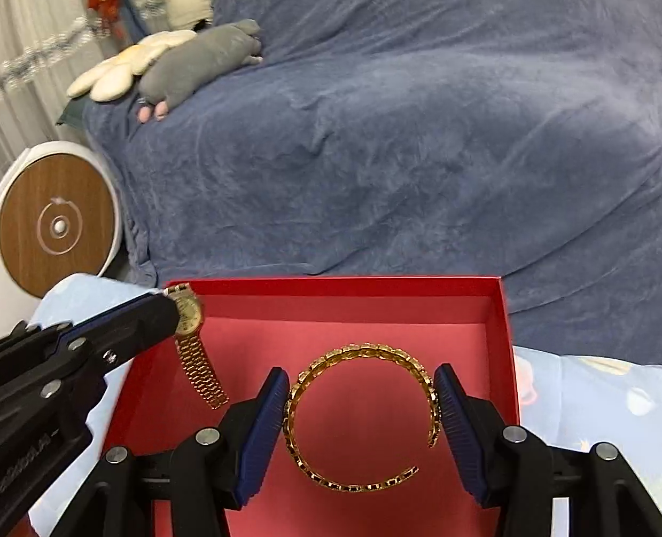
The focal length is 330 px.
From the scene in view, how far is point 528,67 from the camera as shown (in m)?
0.51

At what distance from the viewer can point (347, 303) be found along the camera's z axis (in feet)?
0.73

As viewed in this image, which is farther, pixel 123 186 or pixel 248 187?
pixel 123 186

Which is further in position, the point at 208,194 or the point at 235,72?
the point at 235,72

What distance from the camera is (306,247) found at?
80.3 centimetres

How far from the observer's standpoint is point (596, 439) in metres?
0.13

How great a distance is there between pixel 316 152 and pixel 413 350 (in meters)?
0.53

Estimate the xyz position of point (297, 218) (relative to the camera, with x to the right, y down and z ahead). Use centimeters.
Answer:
(-7.9, -11.8, 76.9)

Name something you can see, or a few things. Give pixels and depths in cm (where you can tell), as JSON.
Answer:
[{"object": "gold chain bangle", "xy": [336, 365]}, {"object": "red open box", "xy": [502, 324], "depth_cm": 16.6}]

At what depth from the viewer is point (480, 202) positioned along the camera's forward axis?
21.48 inches

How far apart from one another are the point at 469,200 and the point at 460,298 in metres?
0.42

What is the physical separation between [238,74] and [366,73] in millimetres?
451

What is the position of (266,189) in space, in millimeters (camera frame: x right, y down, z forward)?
(-152, -184, 747)

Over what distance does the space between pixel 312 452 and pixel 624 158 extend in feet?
2.08

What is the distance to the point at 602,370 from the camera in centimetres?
15.7

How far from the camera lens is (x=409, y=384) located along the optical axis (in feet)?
0.64

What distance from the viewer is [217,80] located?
2.817 ft
